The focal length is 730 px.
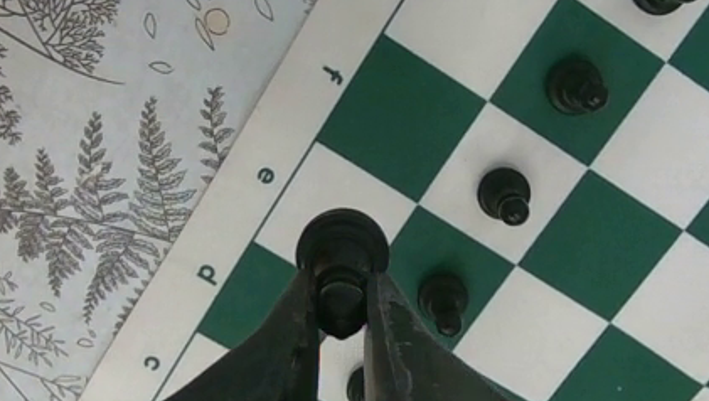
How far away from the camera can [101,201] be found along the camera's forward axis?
0.224m

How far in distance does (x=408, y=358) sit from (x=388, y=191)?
12.8 cm

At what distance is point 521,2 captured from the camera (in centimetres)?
20.5

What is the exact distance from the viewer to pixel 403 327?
10.9 cm

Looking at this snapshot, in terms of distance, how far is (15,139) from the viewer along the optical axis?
21.9cm

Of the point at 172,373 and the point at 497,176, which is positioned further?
the point at 172,373

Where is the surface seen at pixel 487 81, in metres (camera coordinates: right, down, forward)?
(0.038, -0.034, 0.211)

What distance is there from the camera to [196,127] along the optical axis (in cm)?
21.7

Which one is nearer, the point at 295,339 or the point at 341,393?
the point at 295,339

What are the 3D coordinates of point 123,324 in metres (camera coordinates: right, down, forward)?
(-0.075, 0.040, 0.235)

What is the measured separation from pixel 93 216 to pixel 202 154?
0.041 metres

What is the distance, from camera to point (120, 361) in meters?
0.238

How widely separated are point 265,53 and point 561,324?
126 millimetres

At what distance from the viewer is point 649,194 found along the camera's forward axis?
0.221 m

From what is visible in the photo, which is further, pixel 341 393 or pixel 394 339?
pixel 341 393

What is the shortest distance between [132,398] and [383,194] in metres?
0.109

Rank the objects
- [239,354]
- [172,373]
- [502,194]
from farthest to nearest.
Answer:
[172,373]
[502,194]
[239,354]

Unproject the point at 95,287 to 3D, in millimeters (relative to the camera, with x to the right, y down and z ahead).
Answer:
(-83, 28, 233)

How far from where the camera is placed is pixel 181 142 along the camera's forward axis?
219mm

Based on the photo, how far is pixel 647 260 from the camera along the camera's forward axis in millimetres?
227

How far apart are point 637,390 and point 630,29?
117mm

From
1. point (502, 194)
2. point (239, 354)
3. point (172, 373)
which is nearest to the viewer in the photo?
point (239, 354)

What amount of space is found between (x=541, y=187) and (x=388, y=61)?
0.197 feet
